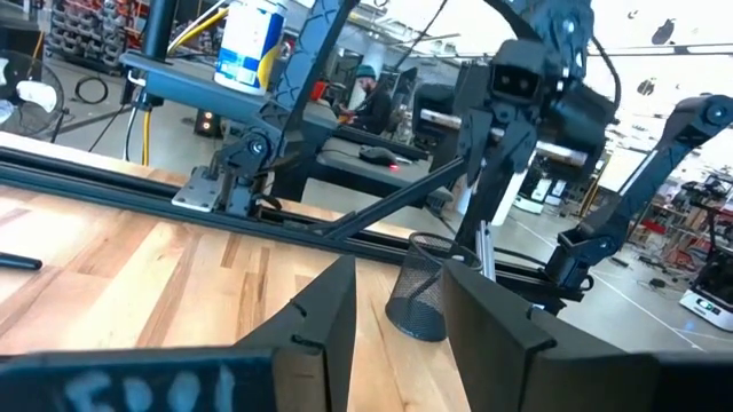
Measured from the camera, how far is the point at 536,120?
36.8 cm

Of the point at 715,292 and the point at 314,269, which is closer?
the point at 314,269

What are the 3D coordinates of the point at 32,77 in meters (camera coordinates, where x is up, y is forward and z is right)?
(0.862, 2.395, -2.199)

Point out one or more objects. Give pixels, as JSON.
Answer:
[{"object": "dark mesh cup", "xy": [418, 300]}]

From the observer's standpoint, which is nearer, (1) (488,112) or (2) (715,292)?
(1) (488,112)

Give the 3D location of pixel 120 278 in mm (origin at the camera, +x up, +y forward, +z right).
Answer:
(-66, 348, -236)

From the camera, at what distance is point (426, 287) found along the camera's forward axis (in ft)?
1.358

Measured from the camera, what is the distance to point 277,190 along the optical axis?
856mm

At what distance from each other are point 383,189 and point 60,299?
2.154ft

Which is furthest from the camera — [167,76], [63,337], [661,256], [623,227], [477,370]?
[661,256]

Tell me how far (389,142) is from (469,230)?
64.9 centimetres

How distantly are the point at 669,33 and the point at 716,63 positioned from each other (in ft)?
1.733

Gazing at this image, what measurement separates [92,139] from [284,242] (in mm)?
3031

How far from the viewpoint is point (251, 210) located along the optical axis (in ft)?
1.706

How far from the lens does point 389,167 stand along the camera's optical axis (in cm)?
98.0

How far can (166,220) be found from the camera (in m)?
0.476

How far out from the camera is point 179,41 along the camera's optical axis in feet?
2.784

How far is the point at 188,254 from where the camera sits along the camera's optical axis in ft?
1.383
